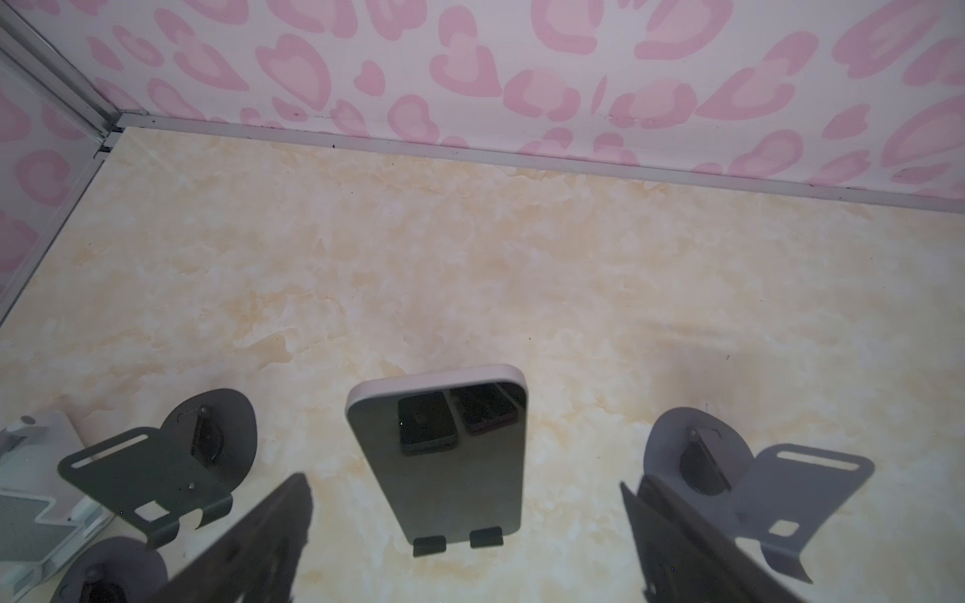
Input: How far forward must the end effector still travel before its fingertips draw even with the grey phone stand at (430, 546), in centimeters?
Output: 6.1
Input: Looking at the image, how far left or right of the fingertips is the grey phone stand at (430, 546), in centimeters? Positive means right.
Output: -2.2
